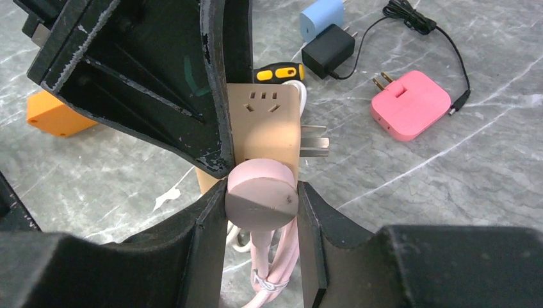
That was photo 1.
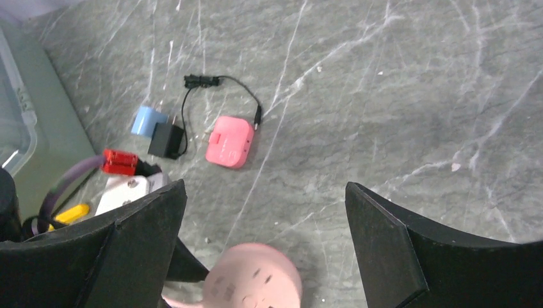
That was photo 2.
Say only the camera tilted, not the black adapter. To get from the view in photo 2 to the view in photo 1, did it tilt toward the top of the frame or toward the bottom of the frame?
toward the bottom of the frame

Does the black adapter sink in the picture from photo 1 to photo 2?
yes

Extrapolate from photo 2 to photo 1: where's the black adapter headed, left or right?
right

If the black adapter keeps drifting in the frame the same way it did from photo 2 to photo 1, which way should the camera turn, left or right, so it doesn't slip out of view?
right

